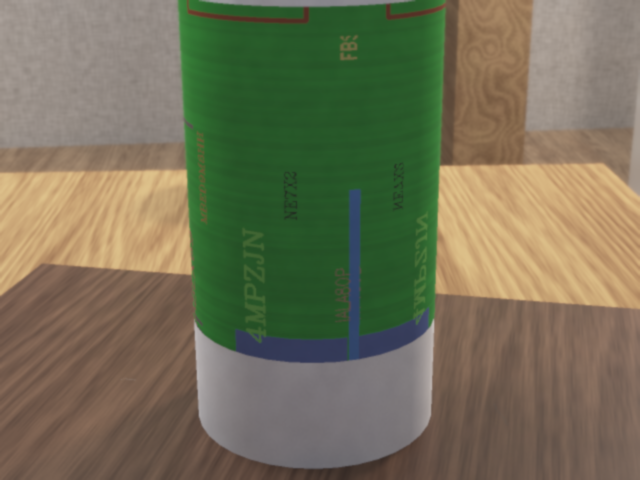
[request] Out of point [297, 409] and point [186, 370], which one is the farther away?
[reply] Point [186, 370].
[request] Estimate the camera's range to point [44, 127].
[reply] 3.280 meters.
[request] Compute the norm of the vector from point [297, 409] to point [96, 374].
[reply] 0.111 meters.
[request] Checking: how far is point [472, 419] from my camera right now?
[reply] 0.386 meters.
[request] depth of point [96, 374]
[reply] 0.421 meters.
